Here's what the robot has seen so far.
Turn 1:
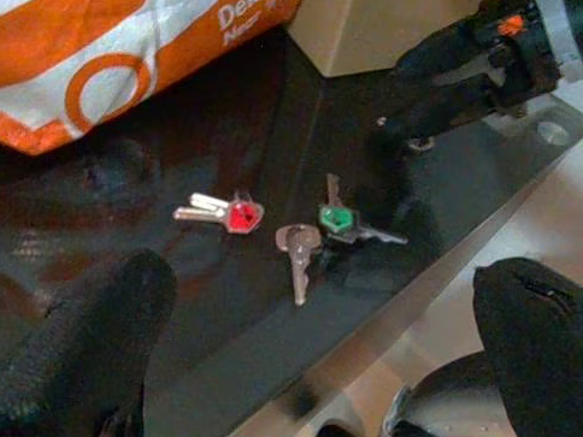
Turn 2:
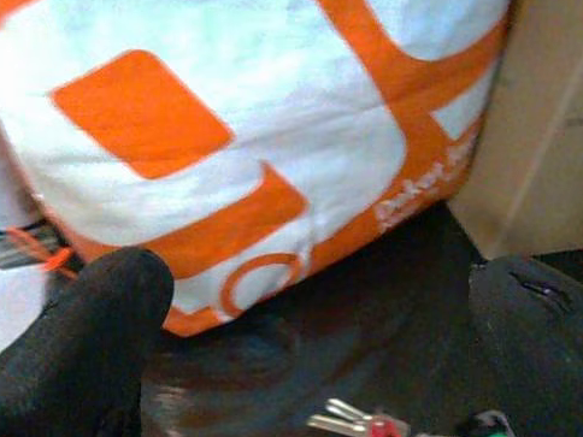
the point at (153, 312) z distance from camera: 4 in.
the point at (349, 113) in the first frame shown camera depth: 15 in.
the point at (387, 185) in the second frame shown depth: 12 in.
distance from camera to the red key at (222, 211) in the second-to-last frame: 12 in.
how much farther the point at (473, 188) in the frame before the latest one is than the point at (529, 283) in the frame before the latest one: 11 in.
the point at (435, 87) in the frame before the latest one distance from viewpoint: 13 in.
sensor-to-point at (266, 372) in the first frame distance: 10 in.
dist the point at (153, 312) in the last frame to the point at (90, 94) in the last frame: 6 in.
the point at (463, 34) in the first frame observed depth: 12 in.
